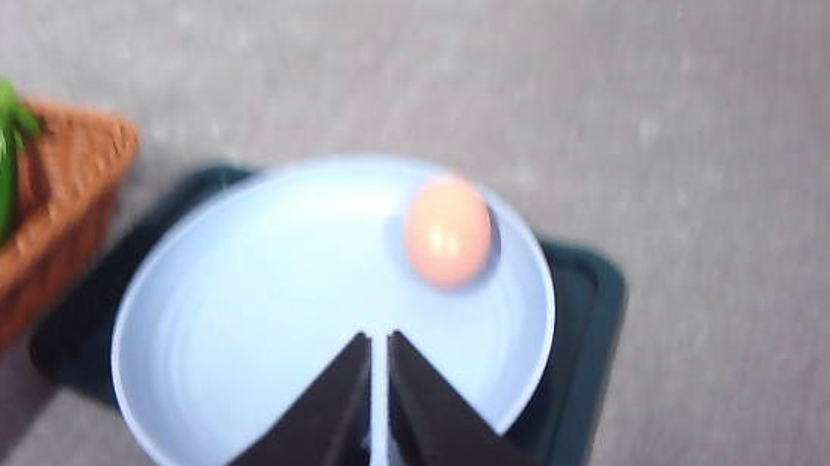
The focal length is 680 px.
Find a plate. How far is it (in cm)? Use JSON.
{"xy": [258, 287], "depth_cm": 35.4}
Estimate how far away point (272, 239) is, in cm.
37.5
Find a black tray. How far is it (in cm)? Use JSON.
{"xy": [553, 430], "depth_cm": 28.3}
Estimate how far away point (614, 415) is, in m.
0.29
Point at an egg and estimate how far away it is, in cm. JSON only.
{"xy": [448, 220], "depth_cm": 32.6}
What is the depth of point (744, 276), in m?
0.34
